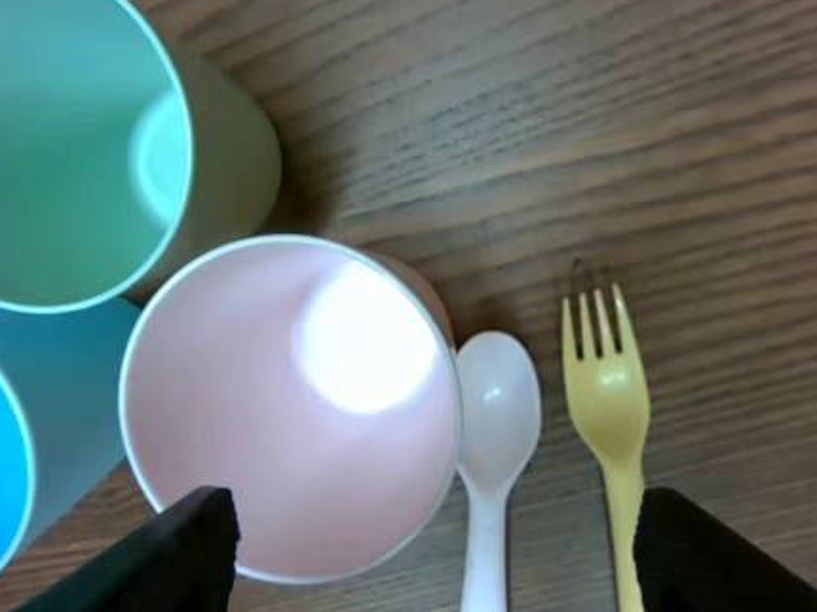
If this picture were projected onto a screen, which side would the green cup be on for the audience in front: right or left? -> left
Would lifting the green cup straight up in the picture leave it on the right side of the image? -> no
